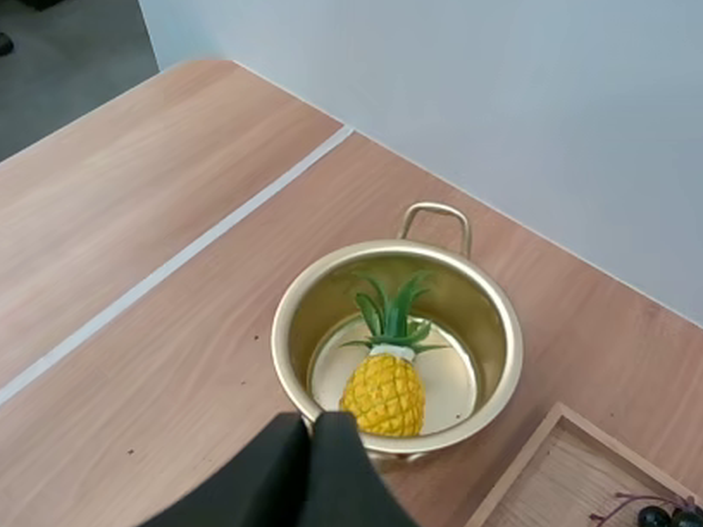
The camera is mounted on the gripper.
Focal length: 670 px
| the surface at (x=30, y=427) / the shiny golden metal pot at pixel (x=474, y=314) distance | 32.5cm. |
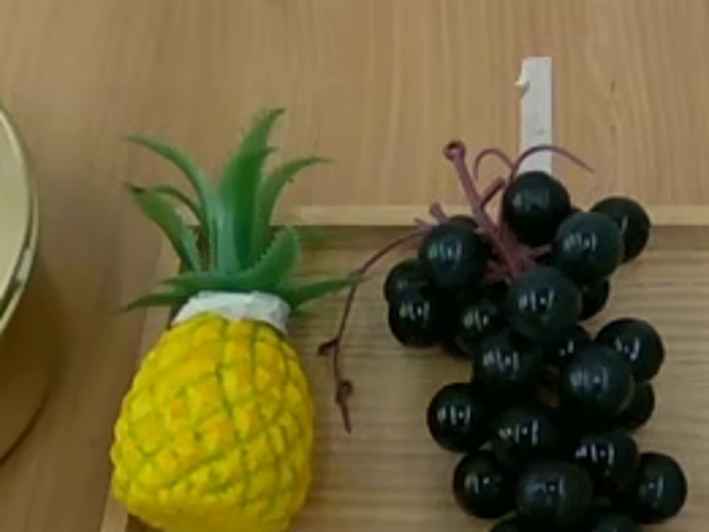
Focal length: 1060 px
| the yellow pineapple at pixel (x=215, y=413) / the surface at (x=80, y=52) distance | 24.0cm. |
